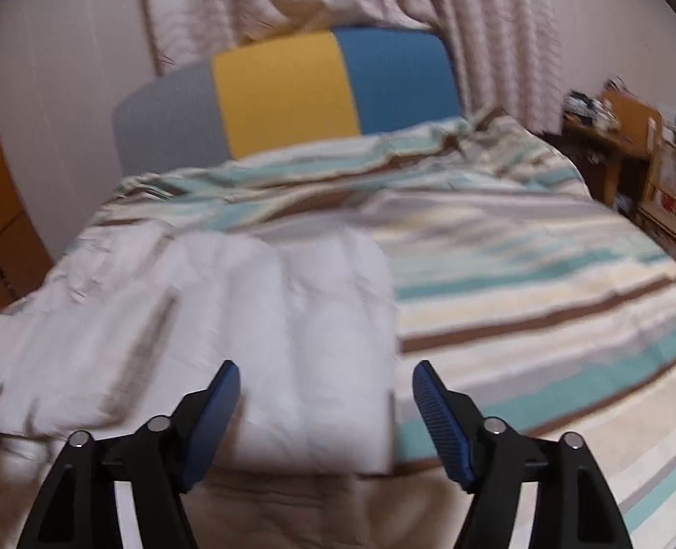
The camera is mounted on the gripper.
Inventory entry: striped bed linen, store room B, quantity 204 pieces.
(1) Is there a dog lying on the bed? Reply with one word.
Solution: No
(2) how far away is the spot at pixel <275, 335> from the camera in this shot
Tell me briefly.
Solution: I'd estimate 6.7 inches.
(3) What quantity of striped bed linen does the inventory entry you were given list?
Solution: The entry lists 204 pieces of striped bed linen.
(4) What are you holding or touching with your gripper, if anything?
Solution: My gripper fingers are open and nothing is held between them.
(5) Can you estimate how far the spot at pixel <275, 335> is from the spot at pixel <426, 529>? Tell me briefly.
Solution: Looks like 5.4 inches.
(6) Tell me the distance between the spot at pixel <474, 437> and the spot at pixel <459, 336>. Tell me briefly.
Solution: About 5.5 inches apart.
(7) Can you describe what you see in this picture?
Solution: A white padded item lies on a bed with striped bedding and a grey, yellow and blue headboard, with a curtain behind it and two black gripper fingers in the foreground.
